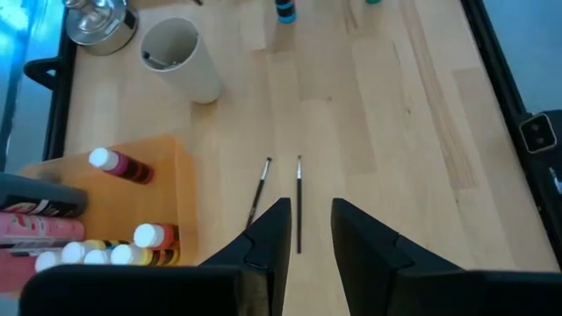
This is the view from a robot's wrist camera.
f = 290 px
Determine the vertical component, in the gripper camera image, of the cup's offset from the gripper's pointing line.
A) down: 6.3 centimetres
B) up: 6.3 centimetres
B) up: 6.3 centimetres
Left/right offset of the cup with respect to the end effector?
A) right: 17.2 centimetres
B) left: 17.2 centimetres
B) left: 17.2 centimetres
Along the gripper's forward direction, how far do the fingertips have left to the cup?
A) 23.3 centimetres
B) 34.7 centimetres
C) 51.7 centimetres
D) 77.1 centimetres
B) 34.7 centimetres
